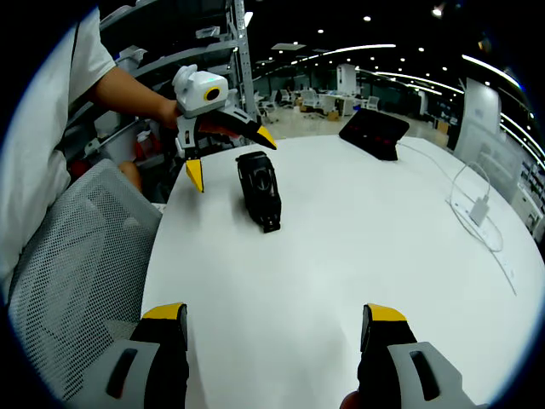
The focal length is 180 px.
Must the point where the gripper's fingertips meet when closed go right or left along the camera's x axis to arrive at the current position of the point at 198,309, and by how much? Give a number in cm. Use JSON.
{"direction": "left", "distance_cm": 8.4}

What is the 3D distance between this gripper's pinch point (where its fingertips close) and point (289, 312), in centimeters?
4.5

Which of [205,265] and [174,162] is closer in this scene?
[205,265]

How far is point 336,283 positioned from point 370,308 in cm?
8.1

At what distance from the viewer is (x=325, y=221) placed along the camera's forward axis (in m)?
0.247

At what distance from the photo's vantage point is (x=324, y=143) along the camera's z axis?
49.3 centimetres

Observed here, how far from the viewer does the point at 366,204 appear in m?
0.269

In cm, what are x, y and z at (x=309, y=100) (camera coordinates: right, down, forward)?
(88.0, -293.0, 383.9)

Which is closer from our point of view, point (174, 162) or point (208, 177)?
point (208, 177)

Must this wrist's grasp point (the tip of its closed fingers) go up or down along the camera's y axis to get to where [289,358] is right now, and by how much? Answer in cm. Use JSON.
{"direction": "down", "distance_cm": 6.2}

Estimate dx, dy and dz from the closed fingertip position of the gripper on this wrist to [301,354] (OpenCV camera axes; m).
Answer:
(0.019, 0.059, -0.002)

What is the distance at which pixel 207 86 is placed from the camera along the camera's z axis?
19.5cm

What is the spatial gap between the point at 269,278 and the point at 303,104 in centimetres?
483.8

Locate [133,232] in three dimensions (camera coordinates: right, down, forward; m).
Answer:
(-0.241, 0.027, 0.237)

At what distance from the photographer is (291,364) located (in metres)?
0.117

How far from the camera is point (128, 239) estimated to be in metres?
0.220

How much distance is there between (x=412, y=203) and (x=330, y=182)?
0.546 feet

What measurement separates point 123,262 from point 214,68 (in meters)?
2.136

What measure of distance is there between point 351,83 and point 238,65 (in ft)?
15.163

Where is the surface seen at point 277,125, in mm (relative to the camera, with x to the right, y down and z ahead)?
(46, -1769, 3201)

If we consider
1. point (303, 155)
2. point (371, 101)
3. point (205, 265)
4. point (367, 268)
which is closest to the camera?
point (367, 268)

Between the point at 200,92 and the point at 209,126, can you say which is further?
the point at 209,126

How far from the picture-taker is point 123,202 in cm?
23.2

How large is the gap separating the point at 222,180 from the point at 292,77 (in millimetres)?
5595

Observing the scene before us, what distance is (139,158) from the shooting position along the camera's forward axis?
0.904 metres

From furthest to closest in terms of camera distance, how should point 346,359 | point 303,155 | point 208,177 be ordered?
point 303,155
point 208,177
point 346,359

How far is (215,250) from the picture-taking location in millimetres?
223
